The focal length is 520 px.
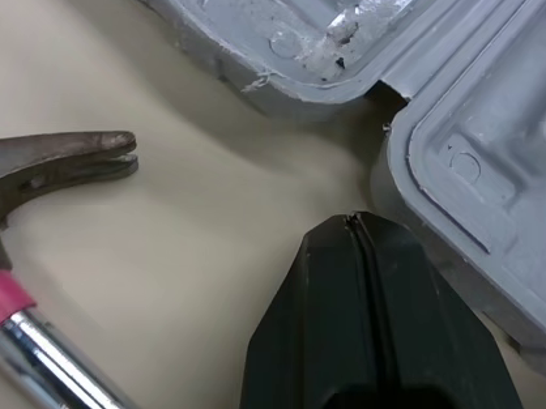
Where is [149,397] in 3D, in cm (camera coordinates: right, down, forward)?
(-2.3, 3.7, 10.0)

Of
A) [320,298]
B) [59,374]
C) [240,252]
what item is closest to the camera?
[320,298]

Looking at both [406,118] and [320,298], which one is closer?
[320,298]

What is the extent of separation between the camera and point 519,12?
11.5 cm

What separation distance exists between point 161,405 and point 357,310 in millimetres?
54

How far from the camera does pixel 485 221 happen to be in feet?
0.315

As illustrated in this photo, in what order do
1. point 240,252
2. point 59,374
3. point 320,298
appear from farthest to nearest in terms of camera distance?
point 240,252 > point 59,374 > point 320,298

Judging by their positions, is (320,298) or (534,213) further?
(534,213)

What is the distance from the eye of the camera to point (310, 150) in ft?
0.389

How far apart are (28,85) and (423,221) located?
0.090 m

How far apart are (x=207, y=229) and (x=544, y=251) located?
77 millimetres

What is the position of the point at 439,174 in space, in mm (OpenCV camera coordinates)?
(33, -6, 97)

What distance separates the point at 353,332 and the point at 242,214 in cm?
5.6

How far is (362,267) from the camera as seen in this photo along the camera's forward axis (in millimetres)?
72

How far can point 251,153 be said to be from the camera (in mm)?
117

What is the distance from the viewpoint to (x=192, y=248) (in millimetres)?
109

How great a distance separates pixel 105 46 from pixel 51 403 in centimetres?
7.6

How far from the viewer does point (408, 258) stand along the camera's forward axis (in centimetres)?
7.2

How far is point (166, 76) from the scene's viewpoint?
0.391ft

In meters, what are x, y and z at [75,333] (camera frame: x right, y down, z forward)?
(-0.038, 0.025, 0.101)

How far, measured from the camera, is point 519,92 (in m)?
0.123

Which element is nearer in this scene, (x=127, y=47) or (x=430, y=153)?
(x=430, y=153)

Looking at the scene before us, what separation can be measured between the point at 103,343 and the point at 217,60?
60 millimetres
